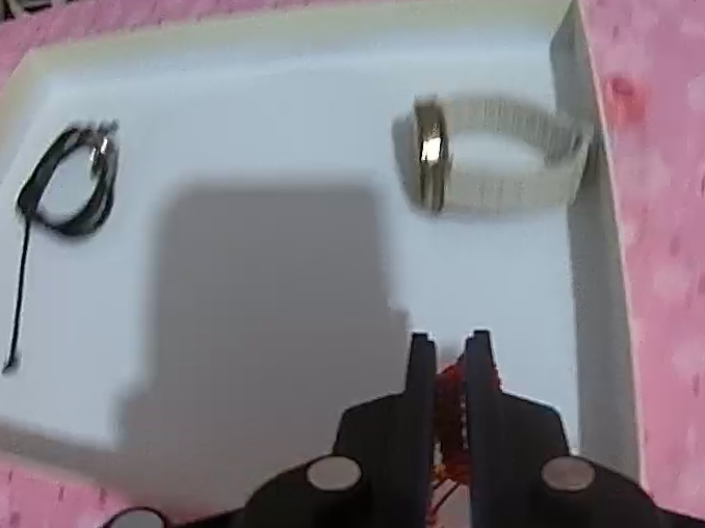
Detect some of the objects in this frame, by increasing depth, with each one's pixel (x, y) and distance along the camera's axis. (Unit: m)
white strap watch: [440, 184]; 0.243 m
black cord necklace: [99, 139]; 0.302 m

